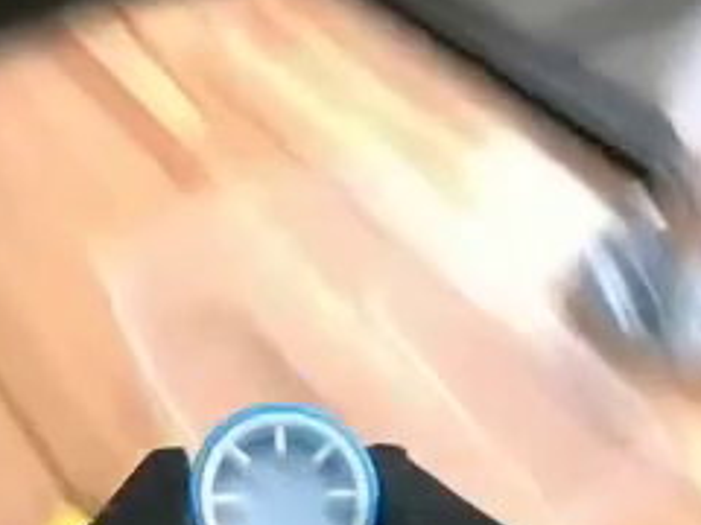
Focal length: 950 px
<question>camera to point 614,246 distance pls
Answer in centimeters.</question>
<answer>48.8</answer>
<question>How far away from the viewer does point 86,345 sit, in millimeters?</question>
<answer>444</answer>
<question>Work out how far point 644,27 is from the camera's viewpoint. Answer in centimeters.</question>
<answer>231.6</answer>
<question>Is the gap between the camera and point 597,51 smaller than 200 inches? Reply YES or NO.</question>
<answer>YES</answer>
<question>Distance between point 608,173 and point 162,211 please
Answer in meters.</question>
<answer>0.248</answer>
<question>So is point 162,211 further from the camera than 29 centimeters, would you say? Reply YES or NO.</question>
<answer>YES</answer>
